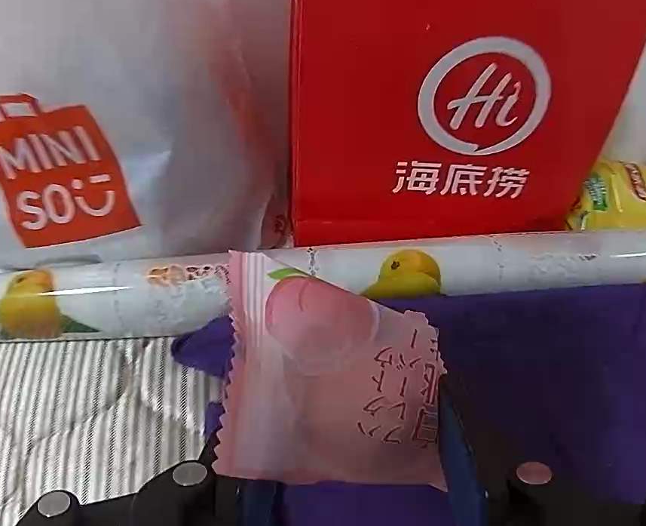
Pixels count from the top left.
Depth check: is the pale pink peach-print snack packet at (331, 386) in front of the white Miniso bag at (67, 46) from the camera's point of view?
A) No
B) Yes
B)
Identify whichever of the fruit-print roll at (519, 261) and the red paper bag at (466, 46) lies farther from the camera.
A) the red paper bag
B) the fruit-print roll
B)
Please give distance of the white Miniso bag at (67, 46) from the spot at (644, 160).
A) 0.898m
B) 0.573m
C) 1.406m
B)
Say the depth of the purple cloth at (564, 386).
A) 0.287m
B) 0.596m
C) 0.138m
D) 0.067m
A)
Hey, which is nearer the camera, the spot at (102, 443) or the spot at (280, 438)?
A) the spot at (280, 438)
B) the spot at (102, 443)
A)
